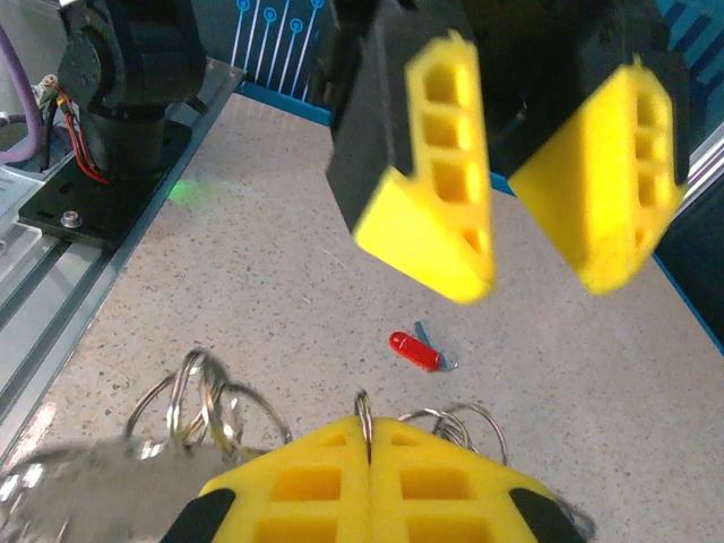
For this image, is the camera closer to point <83, 88> or not, when compared with point <298, 454>?
nope
Check whether the distance from the camera to point <578, 508> is below 20 centimetres.
nope
Need the camera-distance difference: point <492, 363> minus point <218, 335>. No need to be exact. Say it as you would aloud.
nine centimetres
How far away from the viewer does the red-headed key at <414, 350> sit? No need to be exact. Say it as you would aloud.
thirty-seven centimetres
Find the distance between point <687, 492> and the camera. No need to be exact. Say it as you would aloud.
thirty-eight centimetres
How far away does point <170, 221> sit from the point where this was shot? No need to be exact. Say it as you would aloud.
thirty-eight centimetres
